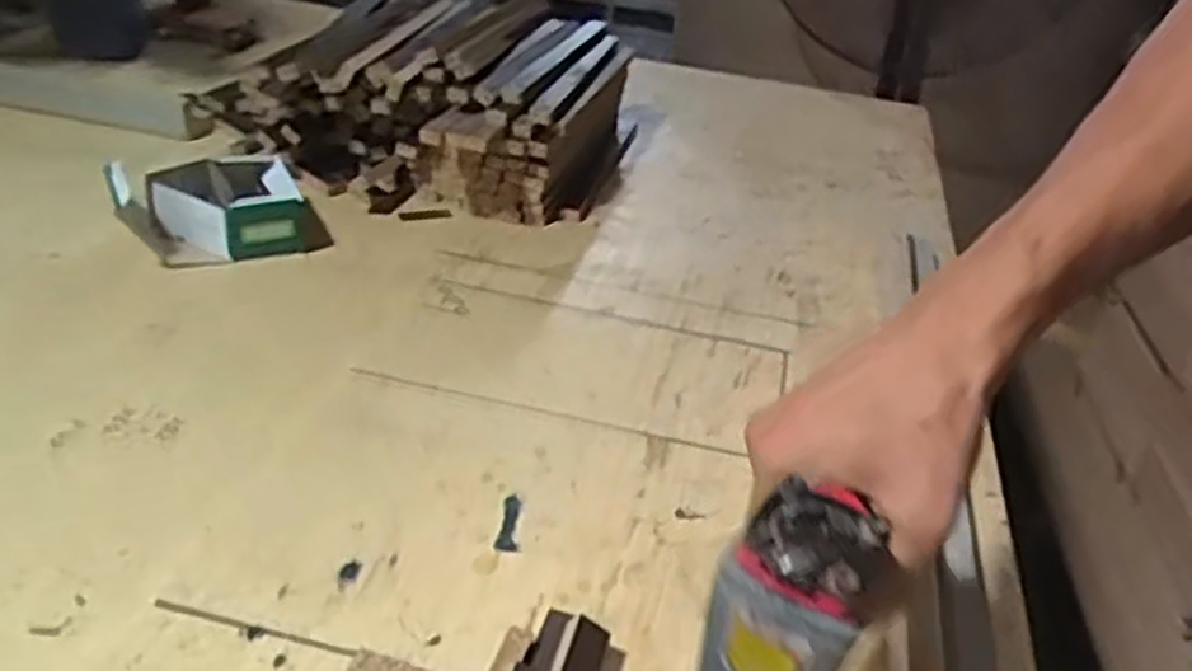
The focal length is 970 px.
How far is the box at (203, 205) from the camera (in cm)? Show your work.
Edges: (115, 215), (313, 208)
Real size ≈ 17.1 cm
Size in pixels = √((313 − 115)² + (215 − 208)²) = 198 px
Distance from the camera = focal length × real size ÷ size in pixels = 970 × 17.1 ÷ 198 = 83.8 cm
